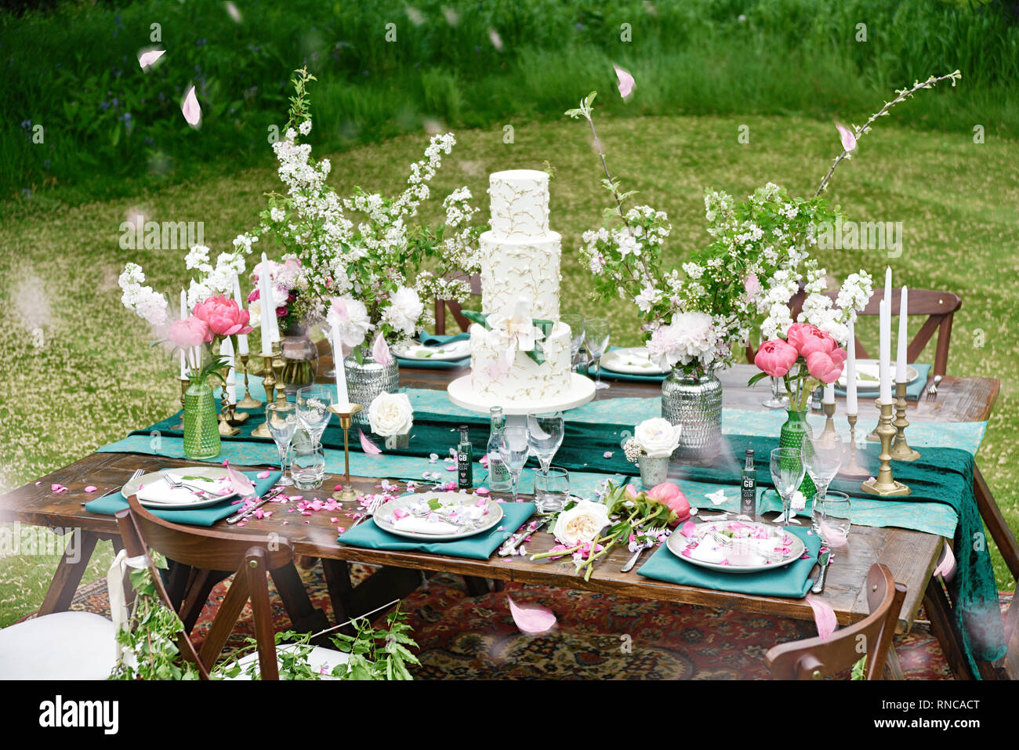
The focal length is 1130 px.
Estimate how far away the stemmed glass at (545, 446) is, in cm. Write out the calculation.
Endpoints: (542, 413), (547, 472)
Actual size ~ 14.6 cm
Size in pixels = sqrt((547 - 542)**2 + (472 - 413)**2) = 59 px
Depth = focal length * actual size / size in pixels = 1130 * 14.6 / 59 = 279.6 cm
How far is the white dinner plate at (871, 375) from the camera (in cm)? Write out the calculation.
Endpoints: (844, 370), (925, 375)
Actual size ~ 26.5 cm
Size in pixels = sqrt((925 - 844)**2 + (375 - 370)**2) = 81 px
Depth = focal length * actual size / size in pixels = 1130 * 26.5 / 81 = 369.7 cm
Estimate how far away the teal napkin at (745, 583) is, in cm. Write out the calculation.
Endpoints: (643, 563), (816, 561)
Actual size ~ 35.6 cm
Size in pixels = sqrt((816 - 643)**2 + (563 - 561)**2) = 173 px
Depth = focal length * actual size / size in pixels = 1130 * 35.6 / 173 = 232.5 cm
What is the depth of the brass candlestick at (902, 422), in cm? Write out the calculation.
Endpoints: (905, 382), (904, 461)
Actual size ~ 20.7 cm
Size in pixels = sqrt((905 - 904)**2 + (461 - 382)**2) = 79 px
Depth = focal length * actual size / size in pixels = 1130 * 20.7 / 79 = 296.1 cm
